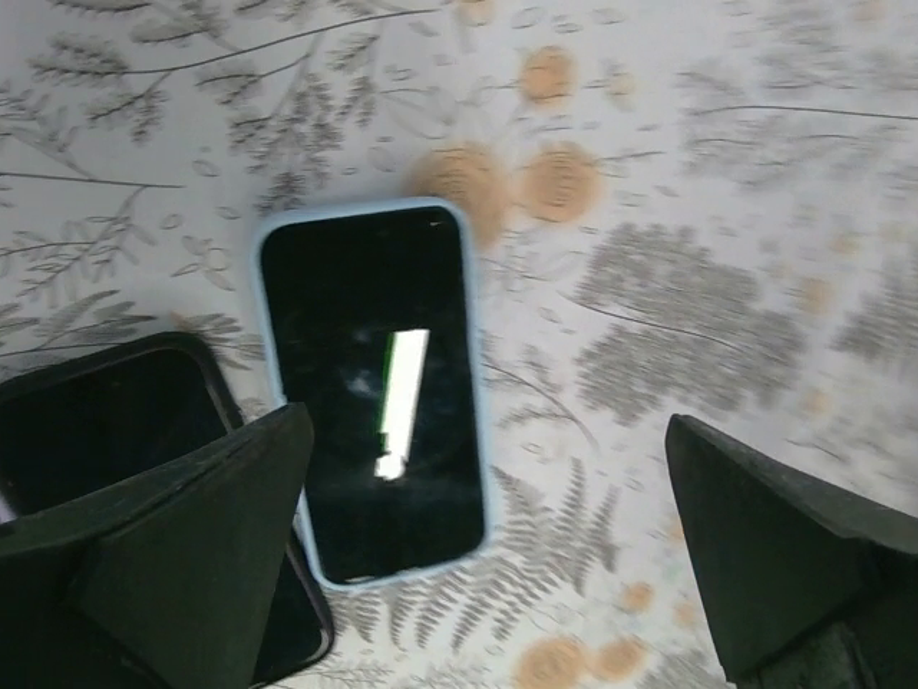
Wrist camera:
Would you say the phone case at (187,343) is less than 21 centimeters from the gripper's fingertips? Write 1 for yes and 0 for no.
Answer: 1
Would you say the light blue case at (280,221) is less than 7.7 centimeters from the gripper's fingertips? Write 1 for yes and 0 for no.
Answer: 0
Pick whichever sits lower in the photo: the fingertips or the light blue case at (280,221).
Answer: the fingertips
